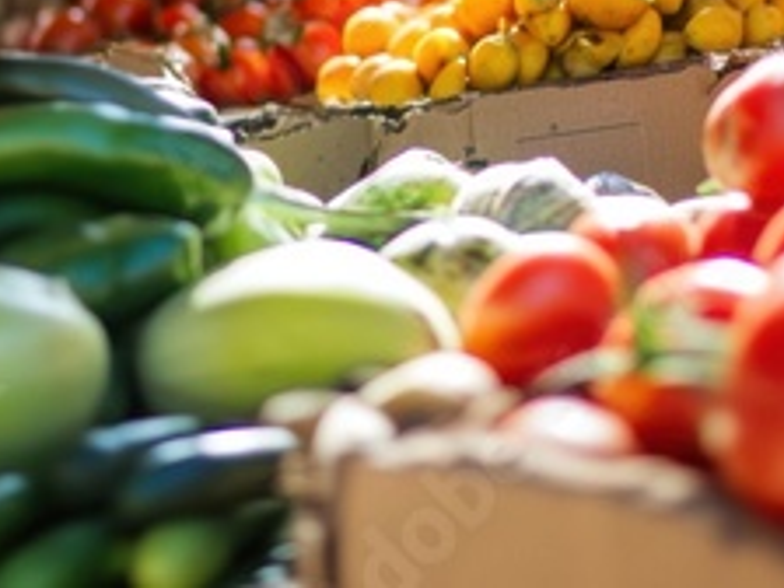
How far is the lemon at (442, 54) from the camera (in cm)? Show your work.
Endpoints: (417, 72), (461, 34)
Actual size ~ 8.6 cm
Size in the image = sqrt((461 - 417)**2 + (72 - 34)**2) = 58 px
Focal length ~ 2100 px
Depth = focal length * actual size / size in the image = 2100 * 8.6 / 58 = 311.4 cm
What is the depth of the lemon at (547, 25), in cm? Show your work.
Endpoints: (525, 33), (568, 11)
Actual size ~ 7.0 cm
Size in the image = sqrt((568 - 525)**2 + (33 - 11)**2) = 48 px
Depth = focal length * actual size / size in the image = 2100 * 7.0 / 48 = 306.2 cm
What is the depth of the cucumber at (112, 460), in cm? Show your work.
Endpoints: (59, 508), (182, 415)
Actual size ~ 12.2 cm
Size in the image = sqrt((182 - 59)**2 + (508 - 415)**2) = 154 px
Depth = focal length * actual size / size in the image = 2100 * 12.2 / 154 = 166.4 cm
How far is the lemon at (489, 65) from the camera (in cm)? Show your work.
Endpoints: (493, 33), (493, 91)
Actual size ~ 8.2 cm
Size in the image = 91 - 33 = 58 px
Depth = focal length * actual size / size in the image = 2100 * 8.2 / 58 = 296.9 cm
